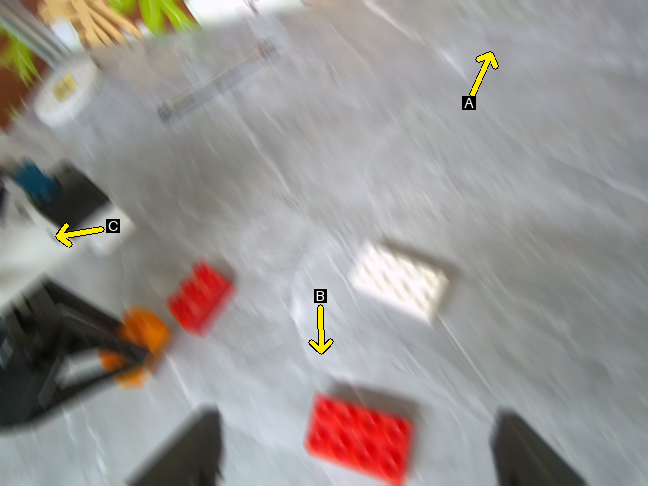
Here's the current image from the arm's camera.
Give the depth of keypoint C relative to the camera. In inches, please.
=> 9.0 inches
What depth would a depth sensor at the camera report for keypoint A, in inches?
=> 12.2 inches
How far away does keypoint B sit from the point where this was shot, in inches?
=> 10.6 inches
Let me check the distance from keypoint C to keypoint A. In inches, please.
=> 14.5 inches
